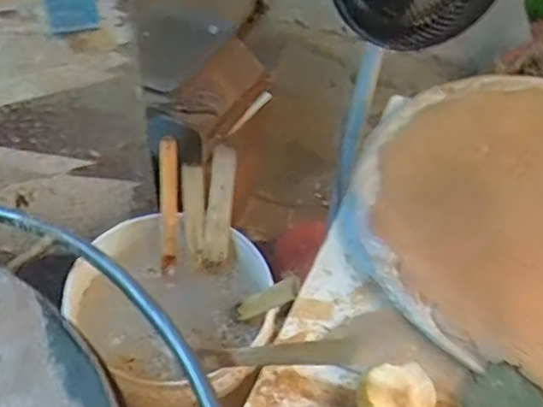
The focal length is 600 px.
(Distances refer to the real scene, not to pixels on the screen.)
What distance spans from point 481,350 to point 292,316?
0.248 metres

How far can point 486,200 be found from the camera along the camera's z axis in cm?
103.8

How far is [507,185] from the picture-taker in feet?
3.364

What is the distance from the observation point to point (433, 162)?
114.8cm

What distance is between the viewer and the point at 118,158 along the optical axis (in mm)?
995

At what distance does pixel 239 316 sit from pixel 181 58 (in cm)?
85.8

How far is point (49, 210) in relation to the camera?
0.991 metres

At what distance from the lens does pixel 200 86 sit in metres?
1.311

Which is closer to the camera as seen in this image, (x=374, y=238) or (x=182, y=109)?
(x=374, y=238)

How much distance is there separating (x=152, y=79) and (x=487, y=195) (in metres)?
0.901

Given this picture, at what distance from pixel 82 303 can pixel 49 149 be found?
0.845ft

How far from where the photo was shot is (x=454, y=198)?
111.2 centimetres

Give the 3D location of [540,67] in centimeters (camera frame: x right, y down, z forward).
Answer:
(94.2, -47.6, 209.9)

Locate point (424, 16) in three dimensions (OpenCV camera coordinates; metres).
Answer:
(0.258, -0.315, 1.007)

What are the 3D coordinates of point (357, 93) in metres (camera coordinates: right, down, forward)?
(0.181, -0.231, 1.253)

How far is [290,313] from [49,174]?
0.456 m

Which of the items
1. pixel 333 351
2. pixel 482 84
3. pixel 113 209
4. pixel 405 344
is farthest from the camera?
pixel 482 84

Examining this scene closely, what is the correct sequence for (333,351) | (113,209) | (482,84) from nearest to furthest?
(333,351), (113,209), (482,84)

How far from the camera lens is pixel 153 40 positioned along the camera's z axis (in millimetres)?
1516

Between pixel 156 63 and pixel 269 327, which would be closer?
pixel 269 327

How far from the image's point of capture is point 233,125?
1442 millimetres

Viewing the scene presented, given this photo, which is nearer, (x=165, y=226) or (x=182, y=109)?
(x=165, y=226)

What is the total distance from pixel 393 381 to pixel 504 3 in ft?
6.956
